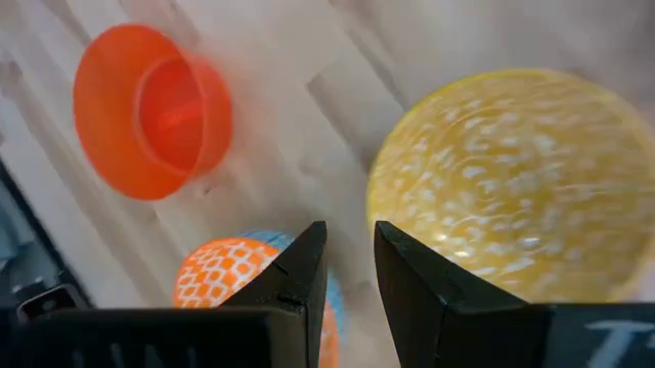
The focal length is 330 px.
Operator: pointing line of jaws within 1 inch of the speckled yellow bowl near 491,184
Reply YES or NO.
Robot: NO
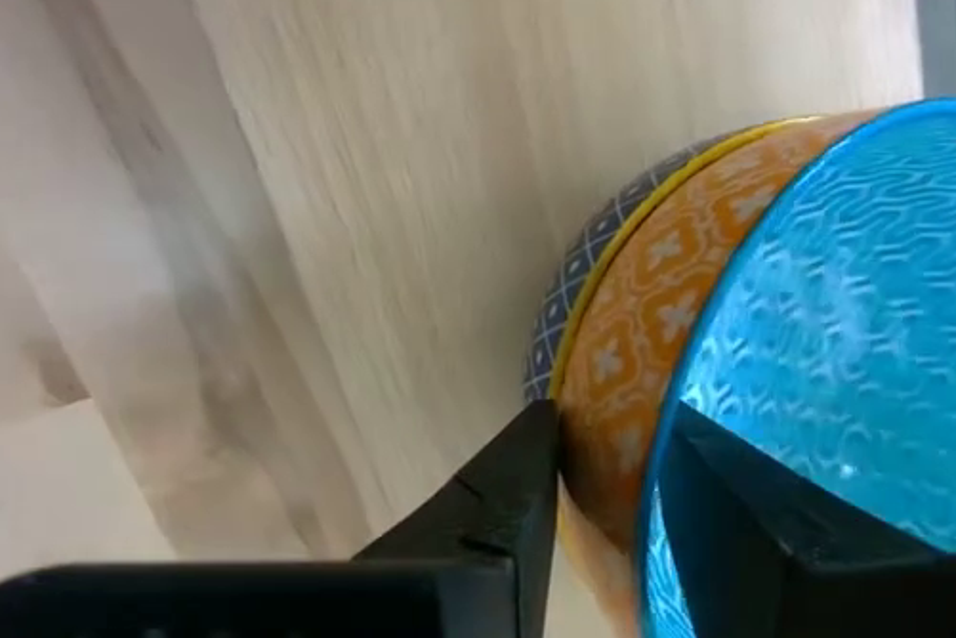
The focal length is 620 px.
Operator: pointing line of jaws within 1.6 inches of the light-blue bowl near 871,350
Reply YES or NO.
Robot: NO
